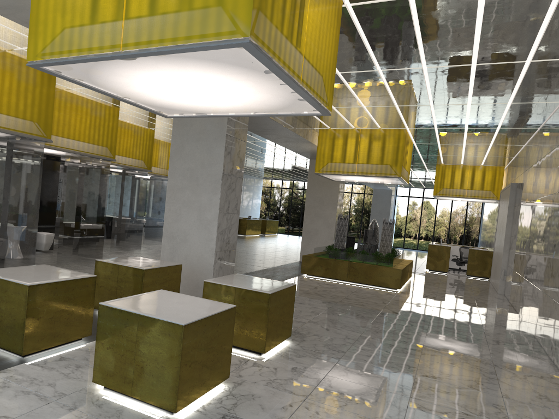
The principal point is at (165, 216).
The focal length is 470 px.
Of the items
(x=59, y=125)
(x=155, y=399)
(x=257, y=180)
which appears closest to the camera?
(x=155, y=399)

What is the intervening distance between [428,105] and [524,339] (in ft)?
21.4

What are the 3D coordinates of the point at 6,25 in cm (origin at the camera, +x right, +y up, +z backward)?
(-333, 401, -976)

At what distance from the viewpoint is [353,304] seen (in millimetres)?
13748

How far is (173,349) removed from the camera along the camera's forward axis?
215 inches

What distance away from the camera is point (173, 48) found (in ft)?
15.9

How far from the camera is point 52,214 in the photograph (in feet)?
64.1

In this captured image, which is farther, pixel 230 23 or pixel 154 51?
pixel 154 51

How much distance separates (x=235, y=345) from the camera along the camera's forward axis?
827 cm

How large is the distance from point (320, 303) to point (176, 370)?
30.0ft

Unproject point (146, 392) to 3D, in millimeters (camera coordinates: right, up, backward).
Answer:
(-254, -2138, -5659)

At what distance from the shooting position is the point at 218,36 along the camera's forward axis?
4568 mm

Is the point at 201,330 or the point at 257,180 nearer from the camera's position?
the point at 201,330

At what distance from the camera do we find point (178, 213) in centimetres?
1249

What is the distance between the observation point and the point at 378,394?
6.86 metres

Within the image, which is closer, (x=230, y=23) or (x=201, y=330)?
(x=230, y=23)

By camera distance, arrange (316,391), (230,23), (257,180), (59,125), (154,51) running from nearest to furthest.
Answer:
(230,23), (154,51), (316,391), (59,125), (257,180)

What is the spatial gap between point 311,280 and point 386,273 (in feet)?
8.75

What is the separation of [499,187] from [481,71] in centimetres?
1781

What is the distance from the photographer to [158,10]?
16.2 ft

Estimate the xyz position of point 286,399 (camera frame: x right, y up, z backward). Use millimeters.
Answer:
(1638, -2506, -6393)

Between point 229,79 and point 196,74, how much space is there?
0.43 m

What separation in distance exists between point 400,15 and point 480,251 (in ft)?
70.7
